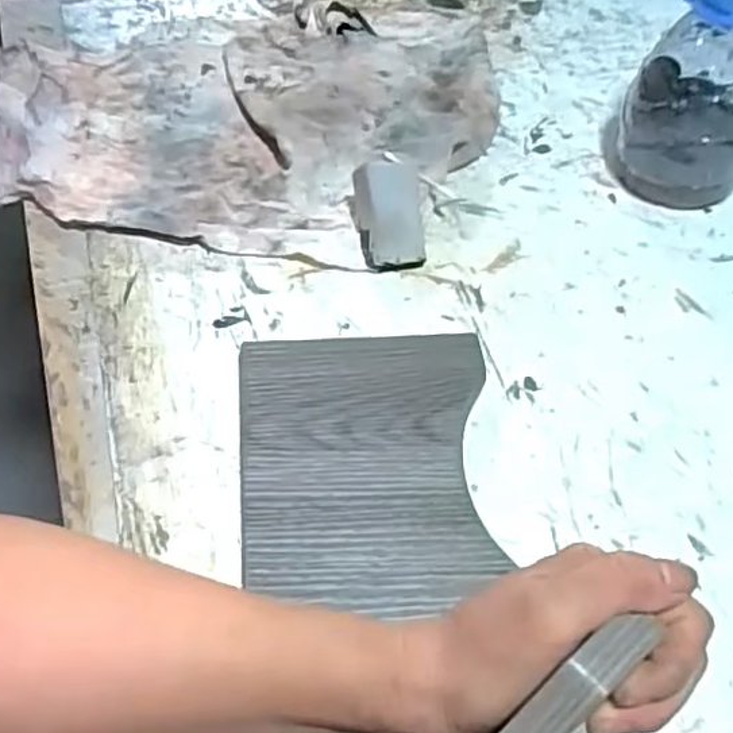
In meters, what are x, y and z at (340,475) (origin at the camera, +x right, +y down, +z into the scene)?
(-0.014, 0.060, 0.432)

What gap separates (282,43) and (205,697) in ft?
1.814

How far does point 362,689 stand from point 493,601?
5.6 cm

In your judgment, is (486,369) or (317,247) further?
(317,247)

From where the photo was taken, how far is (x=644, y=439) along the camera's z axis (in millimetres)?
477

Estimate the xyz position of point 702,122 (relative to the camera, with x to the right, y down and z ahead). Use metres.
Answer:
(0.222, -0.161, 0.543)

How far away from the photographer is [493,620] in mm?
266

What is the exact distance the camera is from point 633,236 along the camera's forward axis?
57.4 centimetres

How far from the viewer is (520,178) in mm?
607

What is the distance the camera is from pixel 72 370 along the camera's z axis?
1.575 feet

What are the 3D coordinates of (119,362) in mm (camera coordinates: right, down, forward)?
(-154, -2, 484)

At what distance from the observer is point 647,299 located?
543 mm

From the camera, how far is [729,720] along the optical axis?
389 mm

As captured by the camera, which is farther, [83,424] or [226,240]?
[226,240]

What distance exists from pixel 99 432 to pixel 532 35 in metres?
0.521

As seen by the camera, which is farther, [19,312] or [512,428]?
[19,312]

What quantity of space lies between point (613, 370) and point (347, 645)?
296 mm

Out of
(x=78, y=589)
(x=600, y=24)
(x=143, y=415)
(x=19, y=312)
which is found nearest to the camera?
(x=78, y=589)

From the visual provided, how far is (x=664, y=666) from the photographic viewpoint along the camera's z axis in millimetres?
267

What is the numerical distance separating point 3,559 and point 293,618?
10.6 cm

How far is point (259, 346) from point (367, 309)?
0.080 m

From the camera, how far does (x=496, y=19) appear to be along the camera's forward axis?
0.727 m

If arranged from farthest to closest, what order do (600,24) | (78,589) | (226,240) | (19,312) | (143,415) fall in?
(19,312), (600,24), (226,240), (143,415), (78,589)
